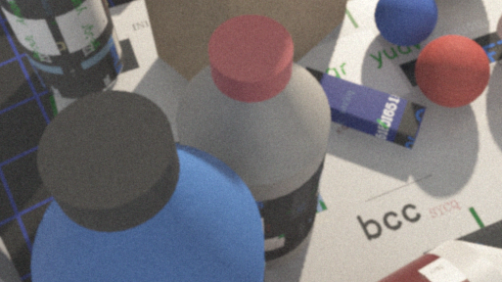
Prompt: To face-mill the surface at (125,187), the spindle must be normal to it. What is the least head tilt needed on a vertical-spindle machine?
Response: Approximately 0 deg

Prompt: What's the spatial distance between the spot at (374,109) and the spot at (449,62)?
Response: Approximately 5 centimetres

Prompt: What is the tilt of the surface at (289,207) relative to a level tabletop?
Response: Approximately 90 deg

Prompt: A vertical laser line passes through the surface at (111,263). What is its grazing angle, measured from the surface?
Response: Approximately 28 deg

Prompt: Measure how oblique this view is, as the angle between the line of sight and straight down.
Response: Approximately 29 deg

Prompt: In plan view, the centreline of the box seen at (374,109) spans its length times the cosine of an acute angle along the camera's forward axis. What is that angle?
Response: Approximately 64 deg

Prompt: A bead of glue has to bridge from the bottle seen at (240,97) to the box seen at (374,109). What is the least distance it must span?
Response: Approximately 4 centimetres

